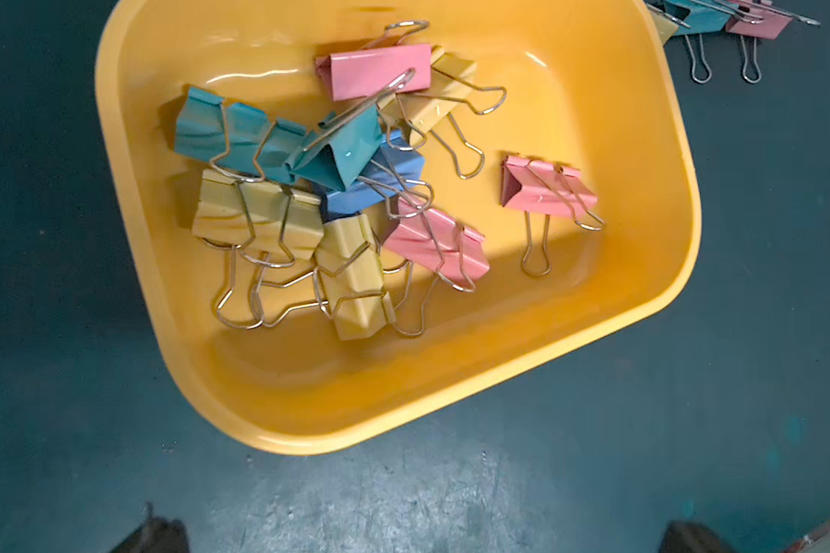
### Whats the length of the yellow clip at (350, 267)
(Unit: centimetres) Digits only.
5.0

### Is the yellow clip at (350, 267) more than 1 cm in width?
Yes

### How far away does the yellow clip at (350, 267) sit from the point where this was shot? (Unit: centimetres) Digits only.
22.0

